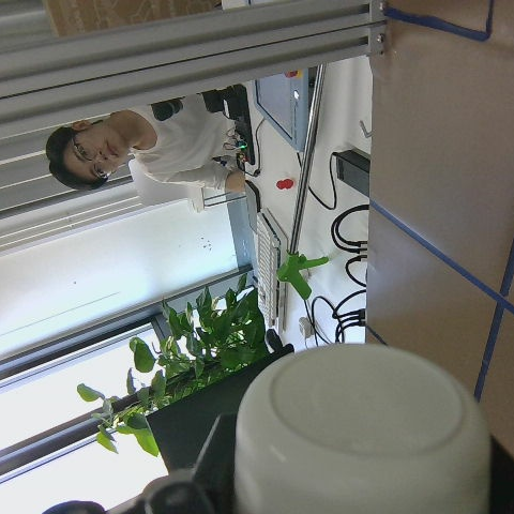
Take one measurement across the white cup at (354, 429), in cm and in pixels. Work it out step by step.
Real size ≈ 5.6 cm
Edge pixels: (237, 429), (486, 429)
Apparent size = 486 - 237 = 249 px
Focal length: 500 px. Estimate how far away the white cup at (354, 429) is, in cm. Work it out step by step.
Distance = focal length · real size / apparent size = 500 · 5.6 / 249 = 11.2 cm
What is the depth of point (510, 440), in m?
0.597
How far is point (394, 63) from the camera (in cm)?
54.2
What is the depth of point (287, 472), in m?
0.098
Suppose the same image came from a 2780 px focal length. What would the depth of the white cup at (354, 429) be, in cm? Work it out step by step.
Distance = focal length · real size / apparent size = 2780 · 5.6 / 249 = 62.5 cm
